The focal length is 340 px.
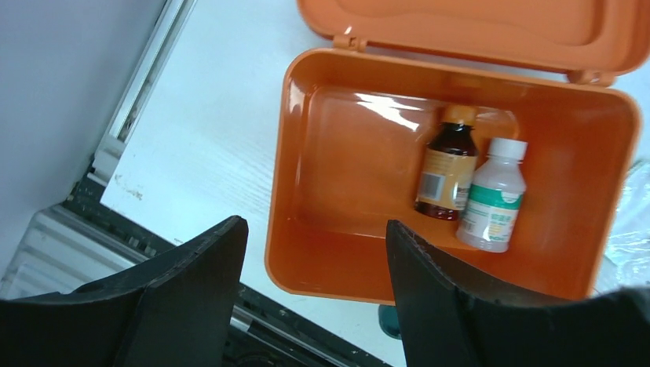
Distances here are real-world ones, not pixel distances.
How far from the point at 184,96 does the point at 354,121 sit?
0.546ft

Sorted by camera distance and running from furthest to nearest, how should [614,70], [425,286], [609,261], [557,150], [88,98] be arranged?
1. [609,261]
2. [88,98]
3. [557,150]
4. [614,70]
5. [425,286]

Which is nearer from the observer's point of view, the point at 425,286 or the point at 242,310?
the point at 425,286

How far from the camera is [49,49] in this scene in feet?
0.840

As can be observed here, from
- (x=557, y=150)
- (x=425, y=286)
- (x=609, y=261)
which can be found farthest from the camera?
(x=609, y=261)

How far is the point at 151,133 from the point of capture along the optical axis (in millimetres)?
335

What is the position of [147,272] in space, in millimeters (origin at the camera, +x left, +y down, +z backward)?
(45, 23, -86)

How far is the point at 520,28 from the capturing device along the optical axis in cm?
21.7

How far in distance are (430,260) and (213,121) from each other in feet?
0.939

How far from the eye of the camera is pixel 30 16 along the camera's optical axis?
9.10 inches

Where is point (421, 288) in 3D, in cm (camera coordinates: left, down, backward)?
(-2.6, 2.9, -9.1)

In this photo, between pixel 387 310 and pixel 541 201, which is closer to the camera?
pixel 541 201

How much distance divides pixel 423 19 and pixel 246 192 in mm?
222

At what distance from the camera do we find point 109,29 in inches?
11.73

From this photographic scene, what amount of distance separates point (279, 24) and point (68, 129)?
0.222 meters

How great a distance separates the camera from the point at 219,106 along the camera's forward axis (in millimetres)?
329

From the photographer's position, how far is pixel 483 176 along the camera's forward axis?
298 mm

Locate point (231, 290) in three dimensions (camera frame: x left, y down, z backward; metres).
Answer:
(0.035, 0.041, -0.129)

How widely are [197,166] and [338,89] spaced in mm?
159

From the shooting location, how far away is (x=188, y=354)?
0.090 metres

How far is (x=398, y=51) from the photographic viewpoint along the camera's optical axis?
0.765ft

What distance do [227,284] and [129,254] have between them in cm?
29.7

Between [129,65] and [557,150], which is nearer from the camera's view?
[557,150]
